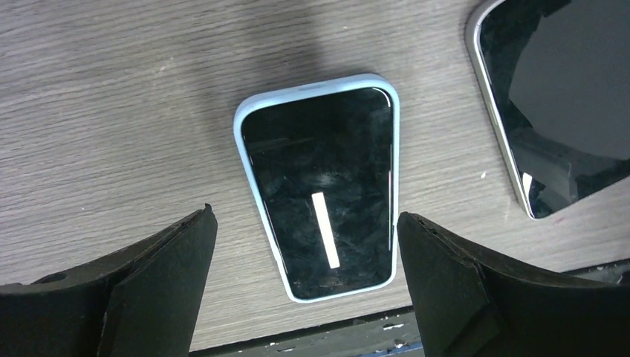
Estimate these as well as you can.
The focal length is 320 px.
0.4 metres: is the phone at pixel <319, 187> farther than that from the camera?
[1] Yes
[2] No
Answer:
[2] No
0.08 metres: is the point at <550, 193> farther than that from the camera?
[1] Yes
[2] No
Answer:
[1] Yes
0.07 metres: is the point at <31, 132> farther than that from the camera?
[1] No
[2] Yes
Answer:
[2] Yes
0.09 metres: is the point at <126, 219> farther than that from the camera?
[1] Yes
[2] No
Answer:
[1] Yes
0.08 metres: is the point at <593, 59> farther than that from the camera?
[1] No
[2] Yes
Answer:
[2] Yes
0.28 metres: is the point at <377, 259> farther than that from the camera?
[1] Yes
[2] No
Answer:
[2] No
